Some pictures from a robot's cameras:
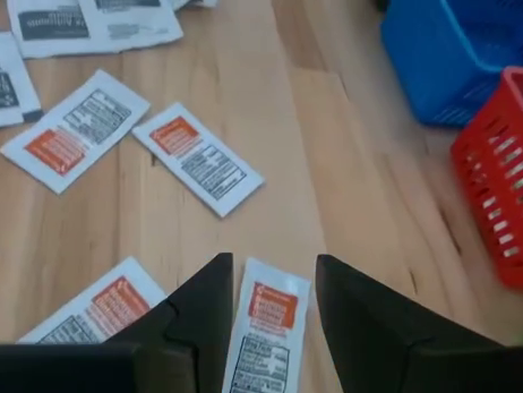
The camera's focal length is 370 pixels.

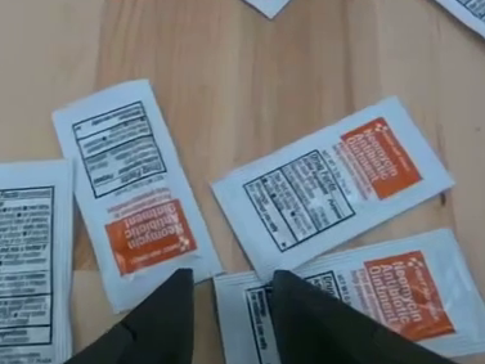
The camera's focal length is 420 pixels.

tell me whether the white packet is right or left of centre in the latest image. Left
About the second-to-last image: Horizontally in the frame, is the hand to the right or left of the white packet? Right
